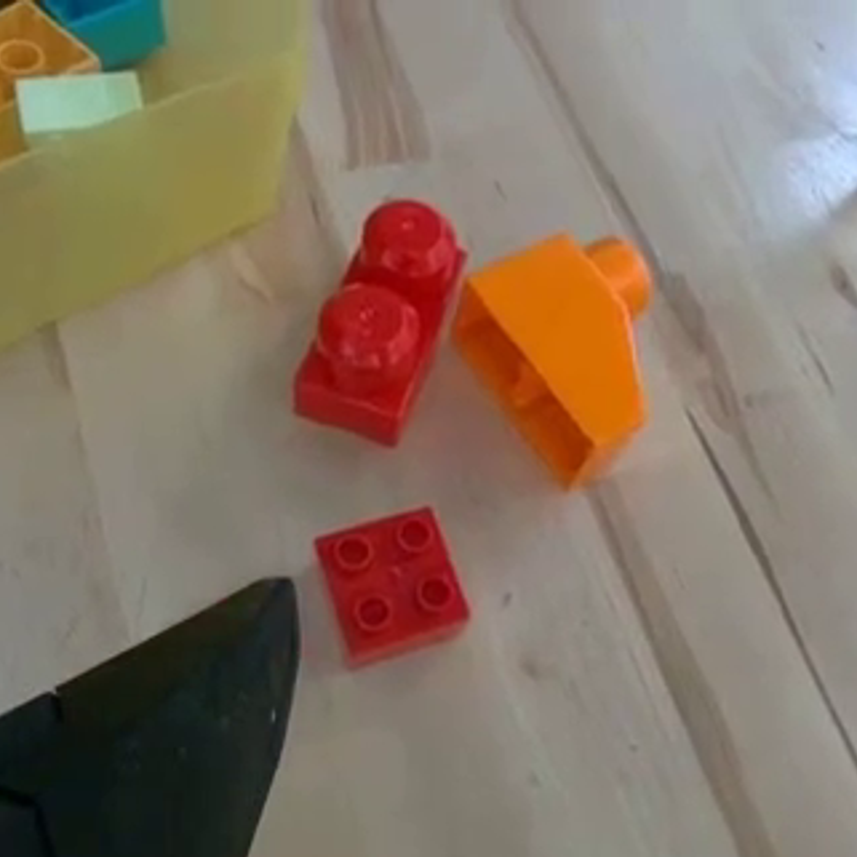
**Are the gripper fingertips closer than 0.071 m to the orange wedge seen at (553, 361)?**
no

